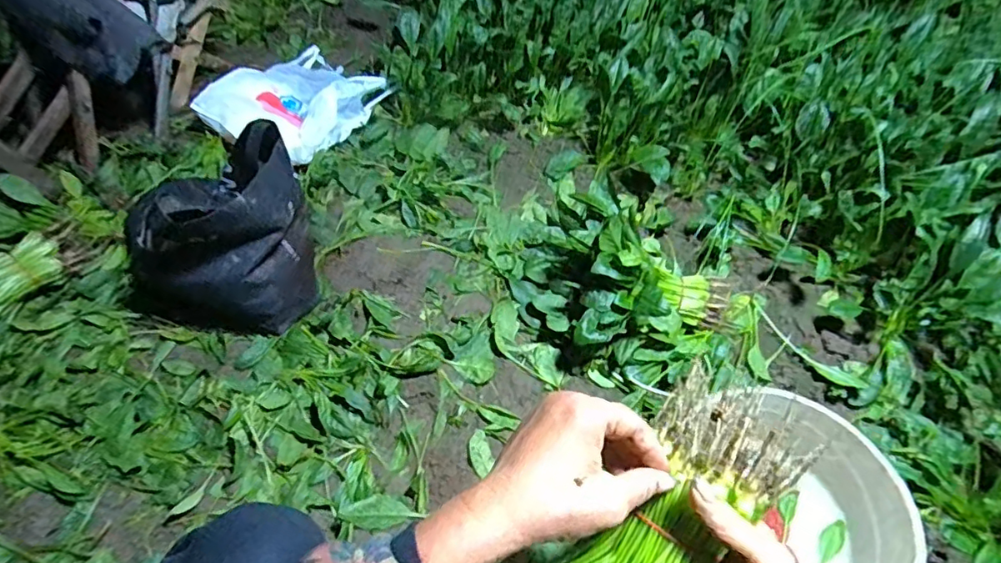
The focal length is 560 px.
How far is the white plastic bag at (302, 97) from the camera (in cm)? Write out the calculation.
Edge pixels: (189, 106), (392, 89)
Real size ≈ 41.9 cm
Size in the image = √((392 − 189)² + (106 − 89)²) = 204 px
Distance from the camera = focal length × real size / size in the image = 560 × 41.9 / 204 = 115.0 cm
